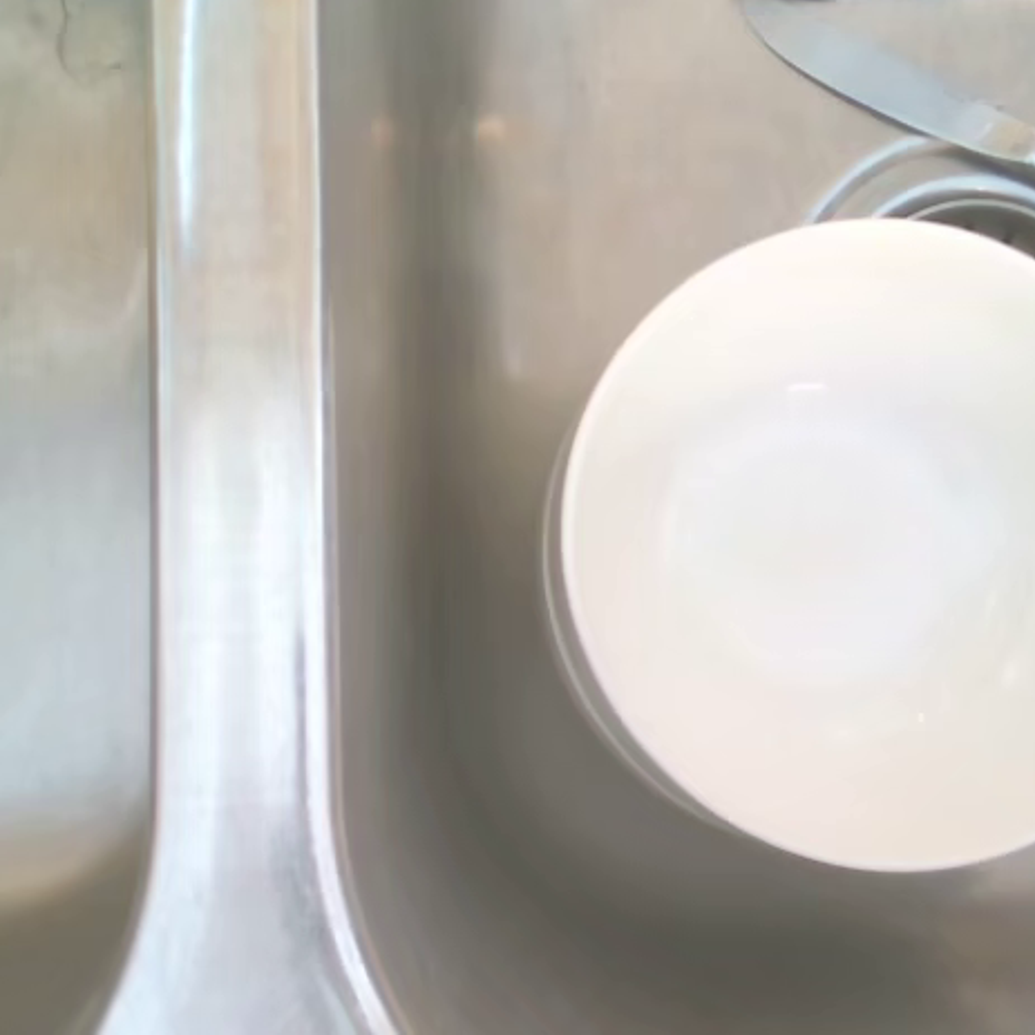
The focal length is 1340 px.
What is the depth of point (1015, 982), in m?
0.378
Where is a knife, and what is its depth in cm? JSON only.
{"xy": [971, 119], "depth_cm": 40.9}
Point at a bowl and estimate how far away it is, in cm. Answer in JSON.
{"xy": [870, 544], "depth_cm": 33.5}
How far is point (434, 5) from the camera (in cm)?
40.8
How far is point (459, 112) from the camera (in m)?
0.407
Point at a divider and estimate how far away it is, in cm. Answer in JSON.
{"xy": [235, 501], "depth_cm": 21.4}
